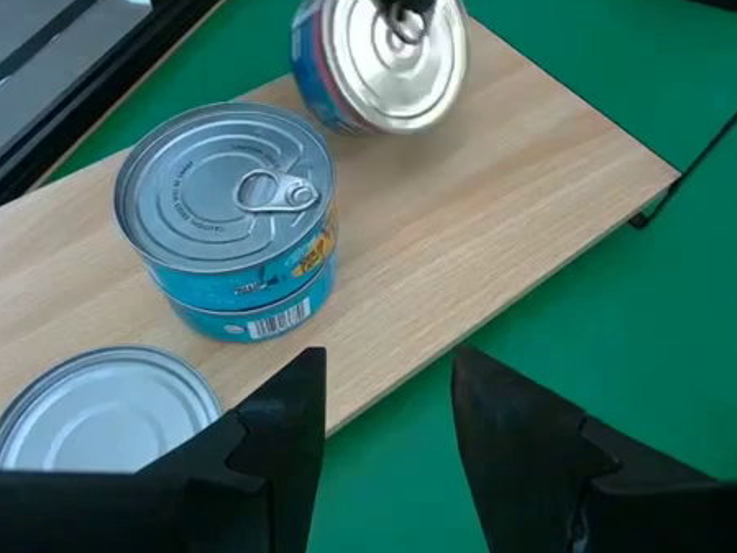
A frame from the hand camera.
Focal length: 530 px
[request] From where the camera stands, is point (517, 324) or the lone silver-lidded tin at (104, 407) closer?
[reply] Closer: the lone silver-lidded tin at (104, 407)
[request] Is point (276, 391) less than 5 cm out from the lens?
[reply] no
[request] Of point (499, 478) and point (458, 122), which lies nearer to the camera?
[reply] The nearer one is point (499, 478).
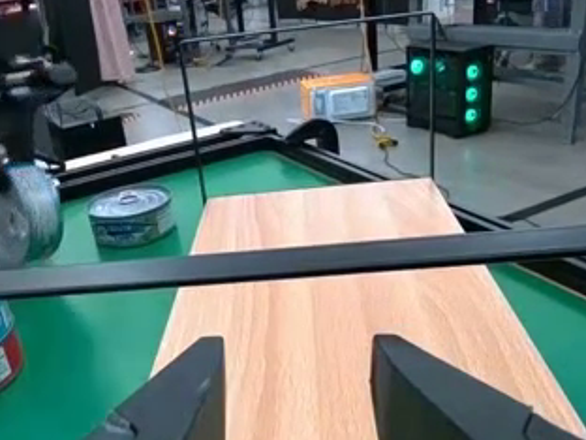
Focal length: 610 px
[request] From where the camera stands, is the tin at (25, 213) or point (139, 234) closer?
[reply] Closer: the tin at (25, 213)
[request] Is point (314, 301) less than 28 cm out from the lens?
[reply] no
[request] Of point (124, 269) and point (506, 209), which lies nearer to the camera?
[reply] The nearer one is point (124, 269).
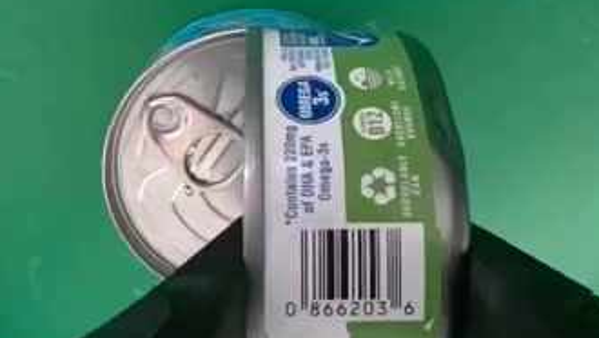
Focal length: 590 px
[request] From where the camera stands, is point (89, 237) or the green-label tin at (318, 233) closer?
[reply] Closer: the green-label tin at (318, 233)
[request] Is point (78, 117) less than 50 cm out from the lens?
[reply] yes
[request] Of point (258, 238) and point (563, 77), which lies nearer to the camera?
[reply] The nearer one is point (258, 238).
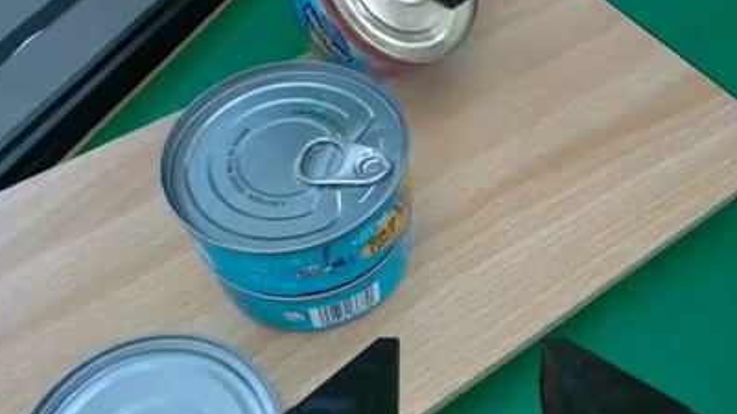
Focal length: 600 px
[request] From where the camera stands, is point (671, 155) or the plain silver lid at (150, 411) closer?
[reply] Closer: the plain silver lid at (150, 411)
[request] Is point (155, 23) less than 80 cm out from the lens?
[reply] yes
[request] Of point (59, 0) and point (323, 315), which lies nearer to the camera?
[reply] The nearer one is point (323, 315).
